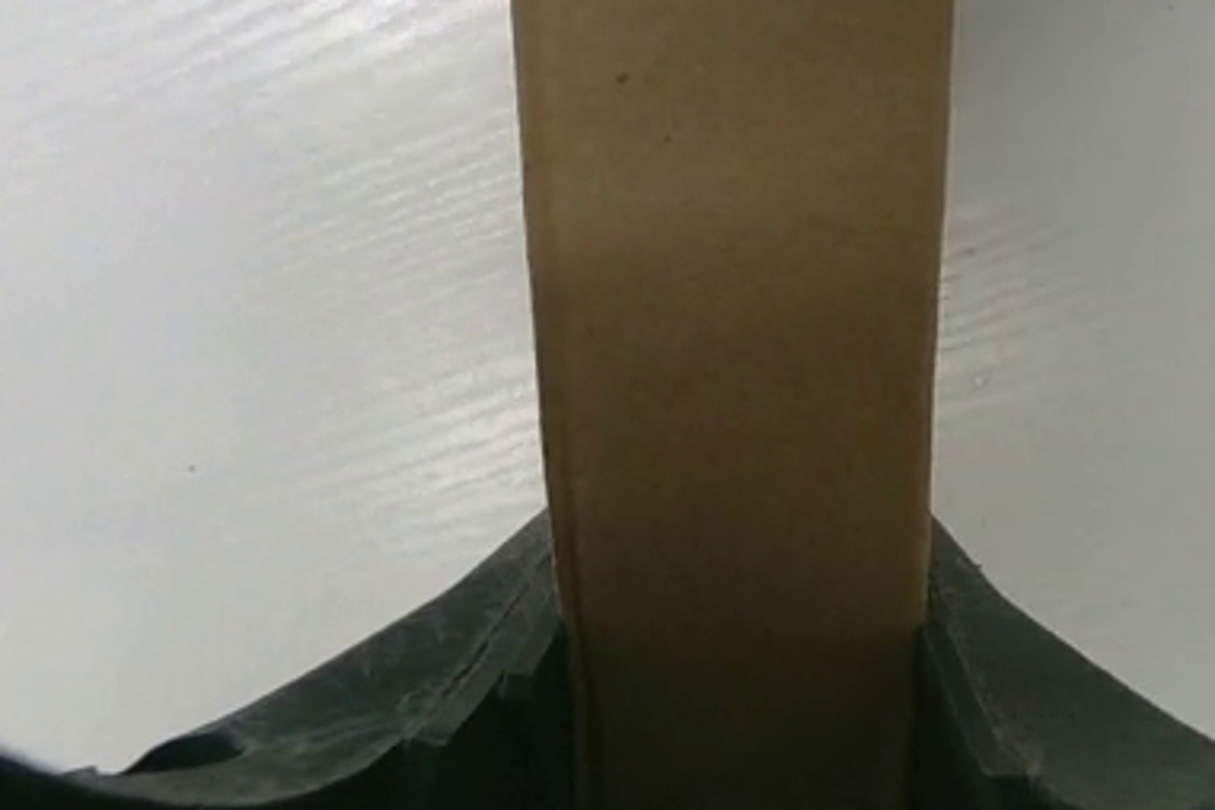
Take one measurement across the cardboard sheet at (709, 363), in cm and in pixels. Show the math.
Actual size ≈ 3.1 cm
Endpoints: (540, 363), (932, 363)
Apparent size = 932 - 540 = 392 px
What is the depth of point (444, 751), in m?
0.07
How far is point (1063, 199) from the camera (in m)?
0.23
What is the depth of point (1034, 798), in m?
0.07
